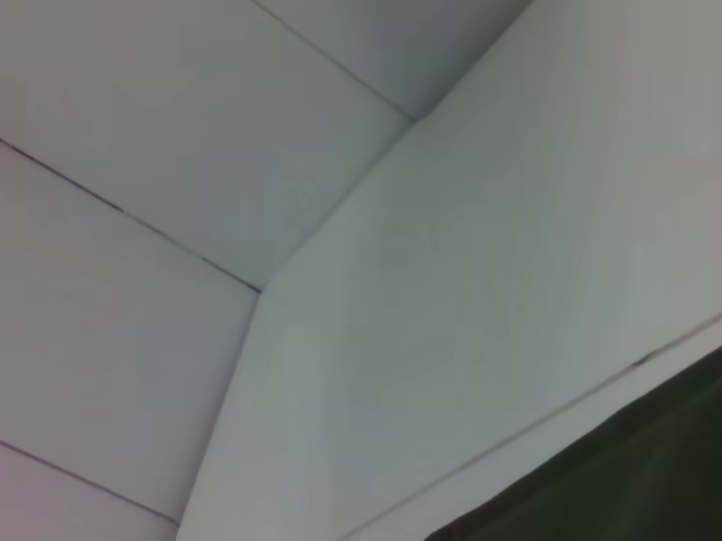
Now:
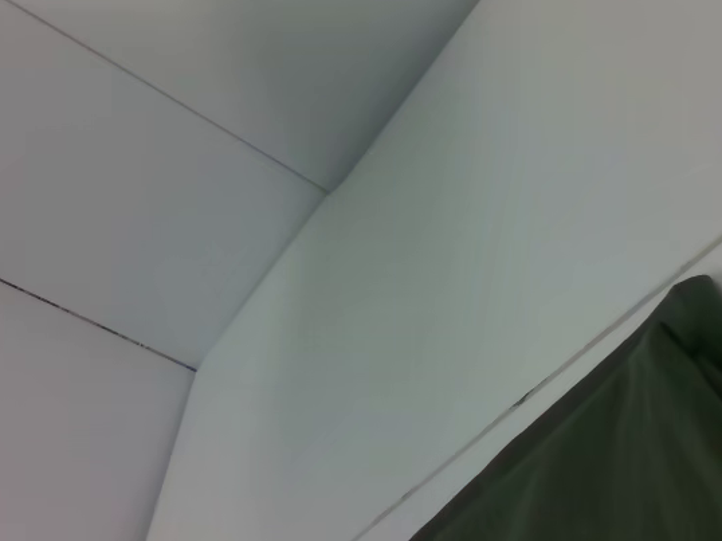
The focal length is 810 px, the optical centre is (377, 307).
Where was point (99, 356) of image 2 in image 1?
[168, 269]
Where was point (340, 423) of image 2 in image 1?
[422, 362]
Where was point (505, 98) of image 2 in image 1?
[634, 30]
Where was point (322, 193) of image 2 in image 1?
[409, 122]
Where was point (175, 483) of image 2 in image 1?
[235, 403]
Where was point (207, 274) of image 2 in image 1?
[281, 196]
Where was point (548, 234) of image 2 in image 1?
[685, 182]
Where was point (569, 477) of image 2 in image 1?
[705, 449]
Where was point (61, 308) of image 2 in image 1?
[133, 217]
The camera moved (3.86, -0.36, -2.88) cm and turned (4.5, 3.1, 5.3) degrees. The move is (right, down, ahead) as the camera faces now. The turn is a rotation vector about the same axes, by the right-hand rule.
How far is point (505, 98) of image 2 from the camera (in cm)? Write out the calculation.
Same point in image 1: (634, 30)
Lens distortion: small
With the camera's turn undone = (634, 30) rotated by (-4.5, -3.1, -5.3) degrees = (558, 83)
Disparity in x = 558 - 505 = 53 px
Pixels from centre = 558 - 377 = 181 px
Depth = (focal length · move right - pixels from centre · move ahead) / disparity = (810 · 3.86 - 181 · (-2.88)) / 53 = (3126.6 - (-521.28)) / 53 = 3647.88 / 53 = 68.8 cm
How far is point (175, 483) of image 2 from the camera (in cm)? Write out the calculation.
Same point in image 1: (235, 403)
Lens distortion: small
With the camera's turn undone = (235, 403) rotated by (-4.5, -3.1, -5.3) degrees = (200, 485)
Disparity in x = 200 - 175 = 25 px
Pixels from centre = 200 - 377 = -177 px
Depth = (focal length · move right - pixels from centre · move ahead) / disparity = (810 · 3.86 - (-177) · (-2.88)) / 25 = (3126.6 - 509.76) / 25 = 2616.84 / 25 = 104.7 cm
